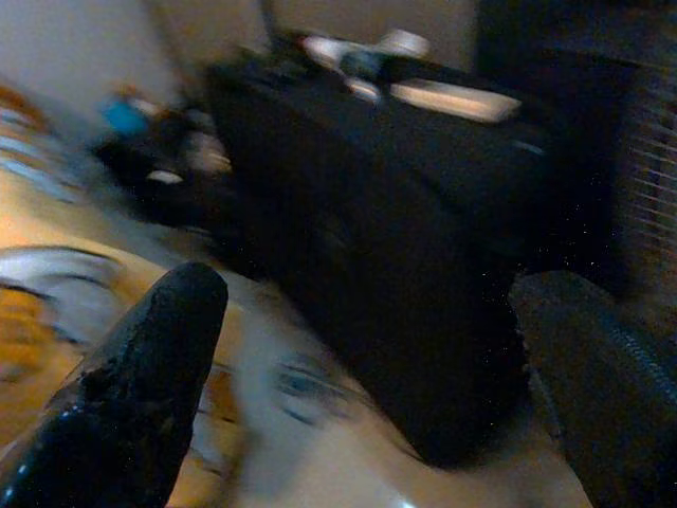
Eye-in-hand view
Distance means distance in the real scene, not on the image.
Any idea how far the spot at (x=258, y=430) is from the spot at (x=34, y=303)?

20.2 inches

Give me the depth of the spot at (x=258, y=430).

33.6 inches

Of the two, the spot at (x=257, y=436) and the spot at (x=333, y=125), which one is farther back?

the spot at (x=257, y=436)

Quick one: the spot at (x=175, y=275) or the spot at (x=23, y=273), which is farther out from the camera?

the spot at (x=23, y=273)

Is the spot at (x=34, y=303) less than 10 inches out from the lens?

nope

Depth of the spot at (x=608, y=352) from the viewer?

2.7 inches

